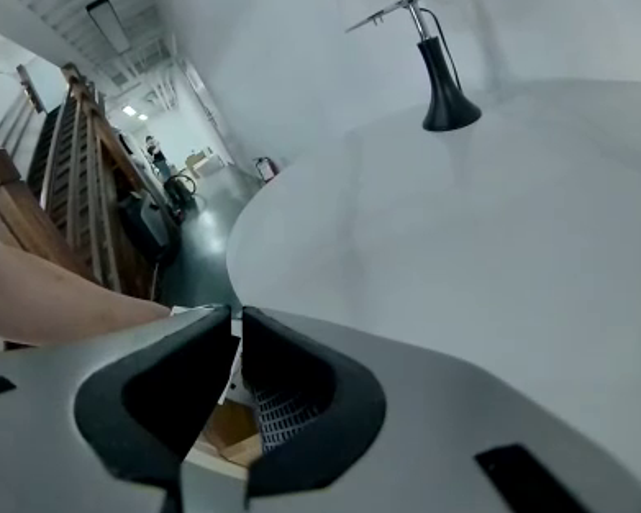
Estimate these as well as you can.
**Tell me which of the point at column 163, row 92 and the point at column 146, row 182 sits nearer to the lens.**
The point at column 146, row 182

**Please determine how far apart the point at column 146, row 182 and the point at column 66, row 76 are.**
~1.57 m

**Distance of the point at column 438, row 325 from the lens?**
~0.18 m

